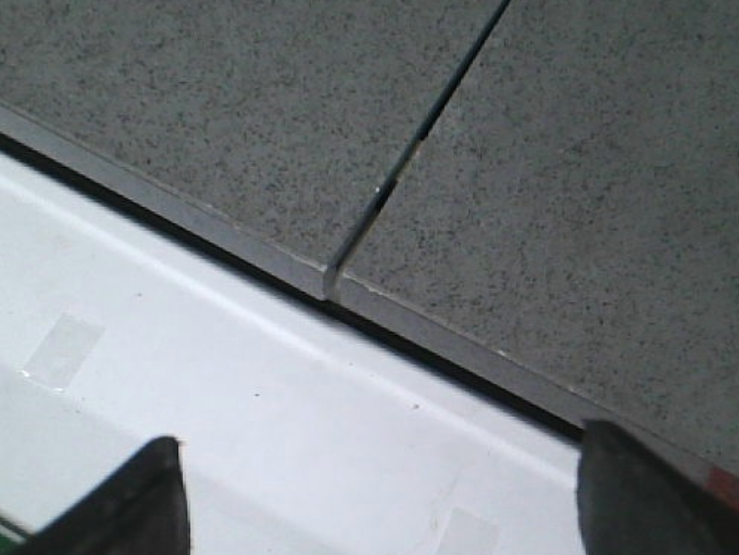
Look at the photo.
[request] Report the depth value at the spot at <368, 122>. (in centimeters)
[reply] 45.4 centimeters.
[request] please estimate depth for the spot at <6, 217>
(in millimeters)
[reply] 520 millimeters.
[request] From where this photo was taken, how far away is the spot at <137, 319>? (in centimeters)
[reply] 48.8 centimeters.
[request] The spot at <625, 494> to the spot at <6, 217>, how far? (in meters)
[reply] 0.517 meters.
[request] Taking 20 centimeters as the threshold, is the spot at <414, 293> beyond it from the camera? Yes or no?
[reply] Yes.
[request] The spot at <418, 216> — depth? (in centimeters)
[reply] 42.4 centimeters.
